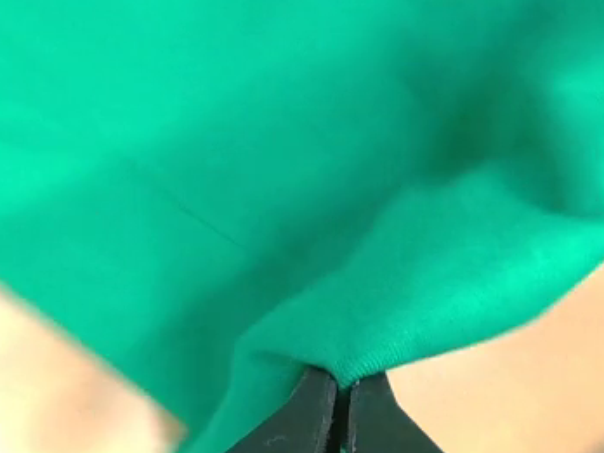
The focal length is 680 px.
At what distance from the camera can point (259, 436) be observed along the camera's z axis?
94mm

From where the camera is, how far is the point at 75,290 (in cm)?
25.9

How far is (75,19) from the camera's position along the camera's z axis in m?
0.25

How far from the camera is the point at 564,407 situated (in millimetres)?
323

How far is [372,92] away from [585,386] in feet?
0.60

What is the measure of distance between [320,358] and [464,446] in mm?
211

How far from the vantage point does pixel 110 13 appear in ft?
0.83

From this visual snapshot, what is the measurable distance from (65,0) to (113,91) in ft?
0.11

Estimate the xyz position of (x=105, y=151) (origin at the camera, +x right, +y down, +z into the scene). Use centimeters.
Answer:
(-6.9, -2.6, 25.3)

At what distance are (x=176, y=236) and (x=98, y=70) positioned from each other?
0.209ft

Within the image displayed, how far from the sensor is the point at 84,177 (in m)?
0.25

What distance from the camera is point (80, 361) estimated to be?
26.4 cm

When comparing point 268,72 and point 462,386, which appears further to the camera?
point 462,386

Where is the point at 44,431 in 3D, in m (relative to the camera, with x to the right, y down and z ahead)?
(-0.097, 0.077, 0.261)

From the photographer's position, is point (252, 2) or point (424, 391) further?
point (424, 391)

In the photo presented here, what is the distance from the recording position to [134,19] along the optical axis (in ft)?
0.83

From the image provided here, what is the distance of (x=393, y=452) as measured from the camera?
8.6cm

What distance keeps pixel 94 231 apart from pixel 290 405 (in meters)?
0.17

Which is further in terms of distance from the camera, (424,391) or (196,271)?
(424,391)

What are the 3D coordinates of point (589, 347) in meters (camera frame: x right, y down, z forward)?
(0.145, 0.061, 0.325)

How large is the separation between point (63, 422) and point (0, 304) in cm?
5.0
